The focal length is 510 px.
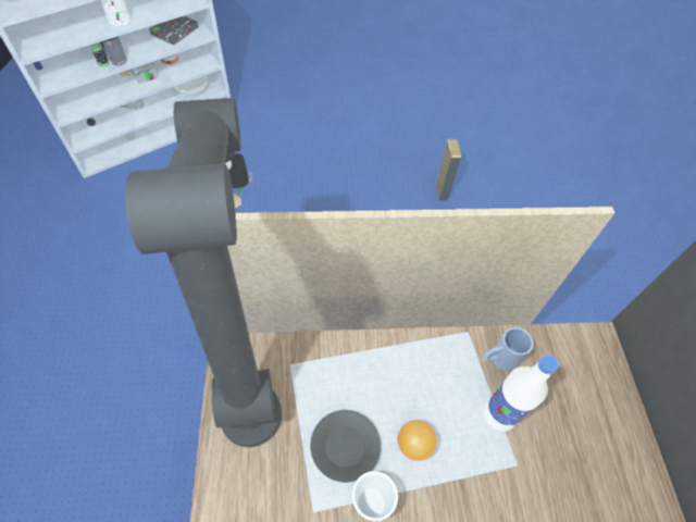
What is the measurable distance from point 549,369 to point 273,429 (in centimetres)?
56.8

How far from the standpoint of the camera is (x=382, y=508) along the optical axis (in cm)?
102.8

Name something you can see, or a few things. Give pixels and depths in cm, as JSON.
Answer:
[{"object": "bottle", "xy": [519, 394], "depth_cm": 96.8}, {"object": "plate", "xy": [345, 446], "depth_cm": 109.1}, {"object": "cup", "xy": [374, 496], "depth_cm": 104.0}, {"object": "mug", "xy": [516, 344], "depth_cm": 121.0}]

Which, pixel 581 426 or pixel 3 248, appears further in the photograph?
pixel 3 248

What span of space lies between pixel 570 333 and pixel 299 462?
0.724 metres

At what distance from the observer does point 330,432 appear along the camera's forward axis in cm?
110.5

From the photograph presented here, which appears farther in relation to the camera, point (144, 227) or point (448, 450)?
point (448, 450)

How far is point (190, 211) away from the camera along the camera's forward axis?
57.7cm

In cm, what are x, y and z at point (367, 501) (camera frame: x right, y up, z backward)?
(3.9, -48.9, -103.4)

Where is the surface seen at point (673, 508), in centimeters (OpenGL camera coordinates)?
(67.3, -51.1, -105.3)

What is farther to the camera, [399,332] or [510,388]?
[399,332]

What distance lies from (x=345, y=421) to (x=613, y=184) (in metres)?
2.070

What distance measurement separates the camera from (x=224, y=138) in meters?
0.869

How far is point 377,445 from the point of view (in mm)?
1083

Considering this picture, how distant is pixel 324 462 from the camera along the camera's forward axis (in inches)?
41.93

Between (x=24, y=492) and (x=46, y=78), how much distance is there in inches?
61.85

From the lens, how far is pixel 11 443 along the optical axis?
69.30 inches

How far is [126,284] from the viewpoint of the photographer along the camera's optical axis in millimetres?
2118
